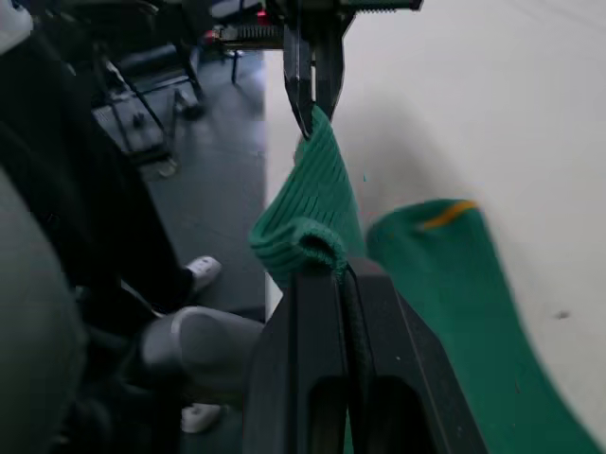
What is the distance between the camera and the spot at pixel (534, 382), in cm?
About 16.9 cm.
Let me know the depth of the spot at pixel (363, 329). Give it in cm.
About 6.4 cm.
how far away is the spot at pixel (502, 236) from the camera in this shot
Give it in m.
About 0.230 m.
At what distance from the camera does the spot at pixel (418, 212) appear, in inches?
About 9.8 in.
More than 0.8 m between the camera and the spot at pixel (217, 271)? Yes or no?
Yes.
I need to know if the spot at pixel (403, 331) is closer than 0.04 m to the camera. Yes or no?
No.
